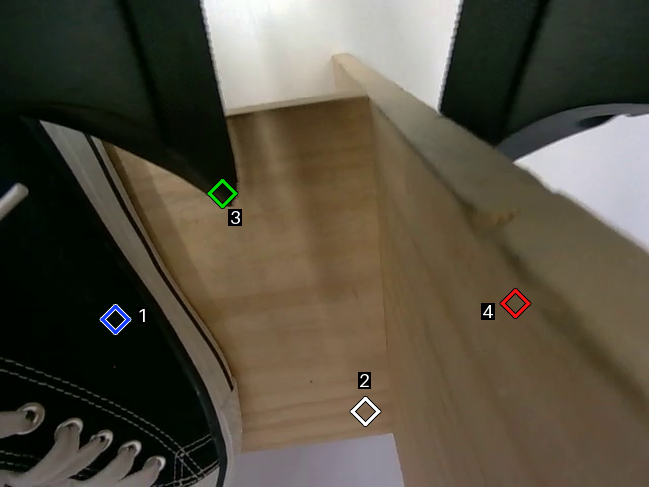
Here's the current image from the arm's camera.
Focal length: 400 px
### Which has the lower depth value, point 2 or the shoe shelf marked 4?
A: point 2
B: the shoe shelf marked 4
B: the shoe shelf marked 4

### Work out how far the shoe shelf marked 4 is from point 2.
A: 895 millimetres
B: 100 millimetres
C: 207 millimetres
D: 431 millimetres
C: 207 millimetres

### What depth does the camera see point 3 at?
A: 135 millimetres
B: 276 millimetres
A: 135 millimetres

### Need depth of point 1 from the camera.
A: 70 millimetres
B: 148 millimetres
B: 148 millimetres

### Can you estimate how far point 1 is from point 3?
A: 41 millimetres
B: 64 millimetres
B: 64 millimetres

